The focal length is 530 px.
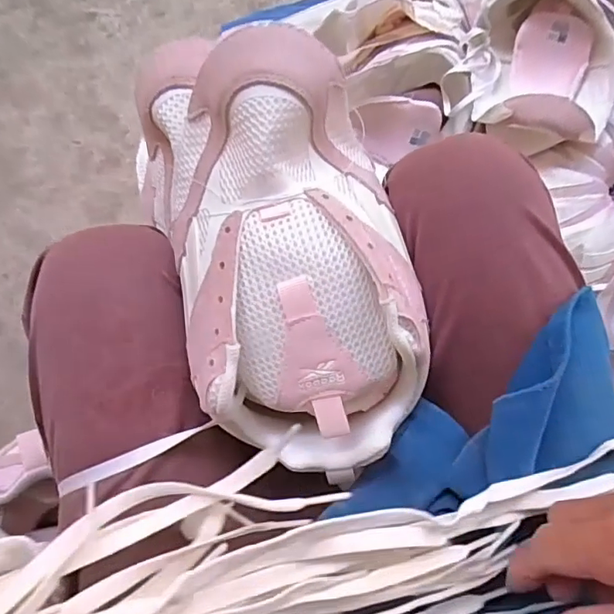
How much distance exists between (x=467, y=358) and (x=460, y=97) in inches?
18.98

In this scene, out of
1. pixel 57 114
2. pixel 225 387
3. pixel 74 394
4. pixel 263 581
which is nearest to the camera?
pixel 263 581

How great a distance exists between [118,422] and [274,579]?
0.413 feet

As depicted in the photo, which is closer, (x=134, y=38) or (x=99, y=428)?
(x=99, y=428)

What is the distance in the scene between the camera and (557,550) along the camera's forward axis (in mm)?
228

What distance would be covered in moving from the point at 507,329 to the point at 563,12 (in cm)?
55.7

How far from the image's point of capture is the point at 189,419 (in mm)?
300

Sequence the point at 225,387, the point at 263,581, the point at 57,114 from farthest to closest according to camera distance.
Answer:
the point at 57,114, the point at 225,387, the point at 263,581

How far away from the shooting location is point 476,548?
0.814ft

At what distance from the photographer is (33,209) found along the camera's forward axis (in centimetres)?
85.2

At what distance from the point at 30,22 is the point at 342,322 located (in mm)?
997

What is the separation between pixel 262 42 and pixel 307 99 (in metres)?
0.035

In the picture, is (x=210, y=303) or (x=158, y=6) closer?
(x=210, y=303)

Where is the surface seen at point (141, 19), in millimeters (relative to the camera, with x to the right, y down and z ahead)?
(-300, -519, 955)

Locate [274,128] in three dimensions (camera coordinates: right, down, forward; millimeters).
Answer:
(-16, -87, 259)

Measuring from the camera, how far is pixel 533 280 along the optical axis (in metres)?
0.285

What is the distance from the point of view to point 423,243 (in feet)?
0.991

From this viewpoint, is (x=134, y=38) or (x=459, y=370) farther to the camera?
(x=134, y=38)

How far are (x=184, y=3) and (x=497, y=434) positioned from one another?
0.985 meters

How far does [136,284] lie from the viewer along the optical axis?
30.3 centimetres

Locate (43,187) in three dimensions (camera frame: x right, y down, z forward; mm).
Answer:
(-427, -194, 857)

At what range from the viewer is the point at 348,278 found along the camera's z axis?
265 millimetres

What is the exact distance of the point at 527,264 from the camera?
0.284 m
